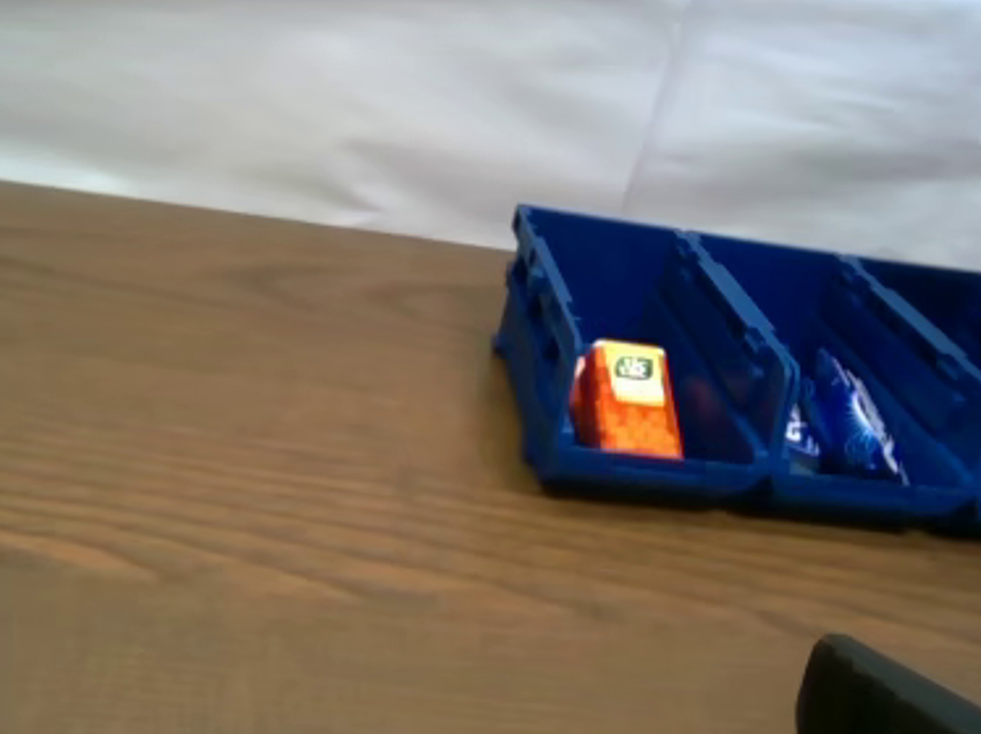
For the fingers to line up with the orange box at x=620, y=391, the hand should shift 96 millimetres to the right.
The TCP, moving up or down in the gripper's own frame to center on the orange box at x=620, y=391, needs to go 109 millimetres down.
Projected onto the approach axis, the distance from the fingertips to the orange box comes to 282 millimetres.
